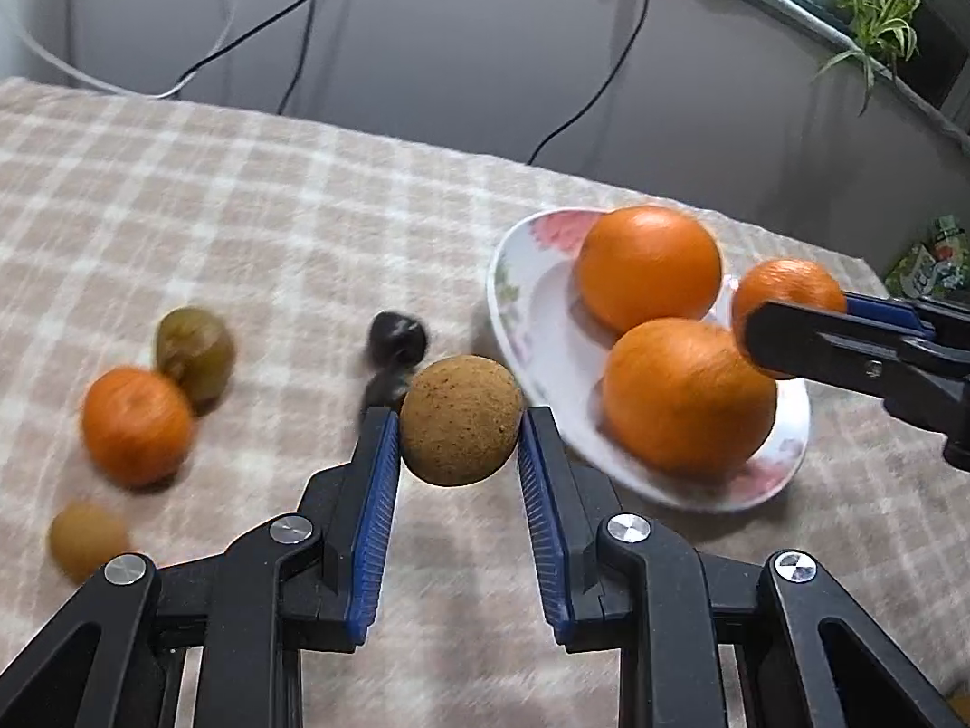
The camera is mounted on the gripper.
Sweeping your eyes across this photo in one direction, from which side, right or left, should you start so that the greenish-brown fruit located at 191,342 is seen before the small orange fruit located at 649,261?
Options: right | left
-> left
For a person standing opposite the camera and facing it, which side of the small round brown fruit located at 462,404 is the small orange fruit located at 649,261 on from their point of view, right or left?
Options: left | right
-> left
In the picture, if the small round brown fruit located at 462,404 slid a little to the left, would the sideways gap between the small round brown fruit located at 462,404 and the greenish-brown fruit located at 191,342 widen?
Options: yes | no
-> no
